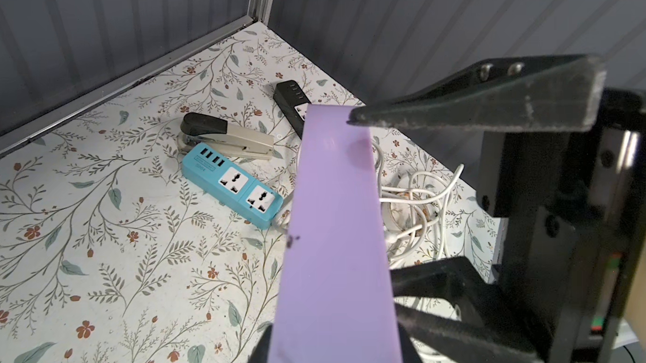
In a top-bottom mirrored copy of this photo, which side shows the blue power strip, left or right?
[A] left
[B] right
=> A
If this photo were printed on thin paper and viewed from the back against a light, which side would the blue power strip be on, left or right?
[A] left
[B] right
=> B
